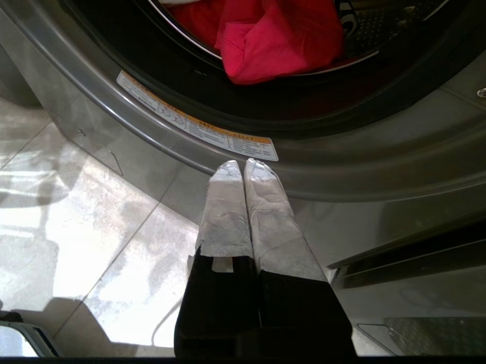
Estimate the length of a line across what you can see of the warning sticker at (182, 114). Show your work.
Physical size ≈ 24.0 cm
Opposite edges: (121, 86), (277, 158)
Size in pixels = sqrt((277 - 121)^2 + (158 - 86)^2) = 172 px
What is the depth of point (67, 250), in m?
0.686
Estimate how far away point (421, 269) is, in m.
0.411
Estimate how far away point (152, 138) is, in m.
0.471
